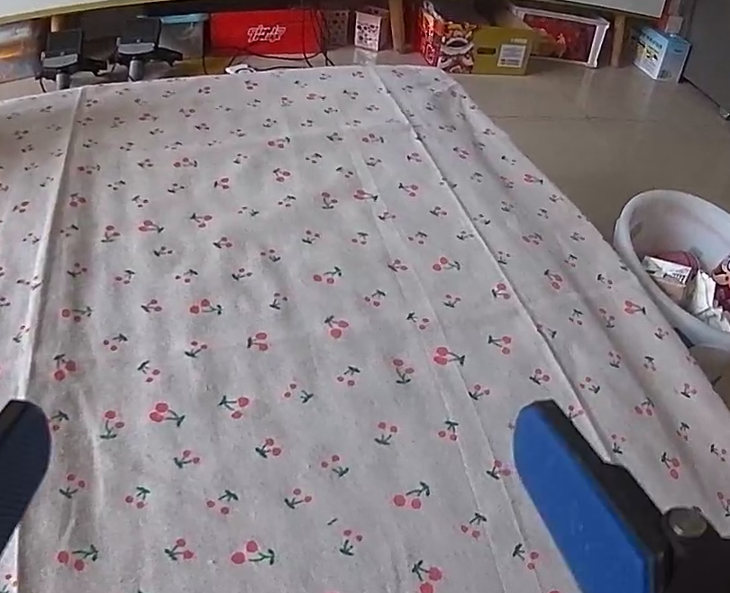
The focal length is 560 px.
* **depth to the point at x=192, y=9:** 114 centimeters
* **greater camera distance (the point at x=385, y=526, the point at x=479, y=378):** The point at x=479, y=378
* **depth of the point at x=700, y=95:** 153 centimeters
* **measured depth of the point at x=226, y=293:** 32 centimeters
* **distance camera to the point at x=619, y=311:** 36 centimeters
